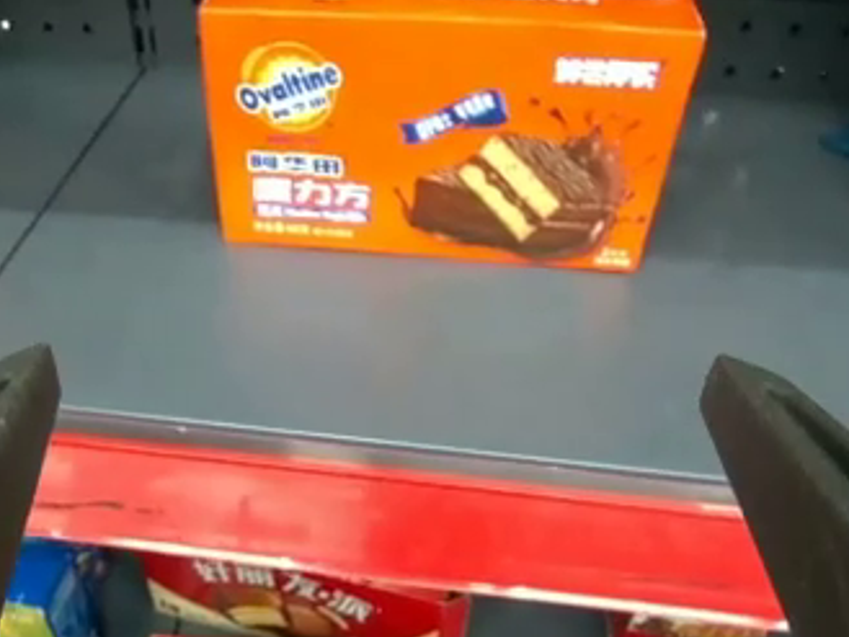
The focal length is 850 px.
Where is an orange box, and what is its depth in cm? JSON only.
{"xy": [447, 114], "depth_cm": 33.4}
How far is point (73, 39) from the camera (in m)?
0.511
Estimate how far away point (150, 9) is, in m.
0.496
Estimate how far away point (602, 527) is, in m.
0.283
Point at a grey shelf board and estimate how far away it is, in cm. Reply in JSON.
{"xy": [401, 354], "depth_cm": 32.8}
